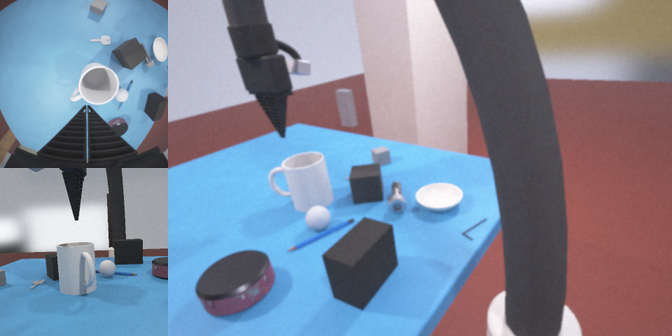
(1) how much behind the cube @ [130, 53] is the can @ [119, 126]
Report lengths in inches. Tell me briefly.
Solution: The additional distance from the camera to the can @ [119, 126], beyond the cube @ [130, 53], is 4 in.
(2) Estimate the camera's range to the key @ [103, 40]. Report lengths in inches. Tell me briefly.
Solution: In this image, the depth of the key @ [103, 40] is roughly 8 in.
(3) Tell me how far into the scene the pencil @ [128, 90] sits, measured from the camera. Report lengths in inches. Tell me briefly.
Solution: In camera coordinates, the pencil @ [128, 90] has a depth of 9 in.
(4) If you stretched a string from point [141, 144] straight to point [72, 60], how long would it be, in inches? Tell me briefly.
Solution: Point [72, 60] lies at a distance from point [141, 144] of about 93 in.
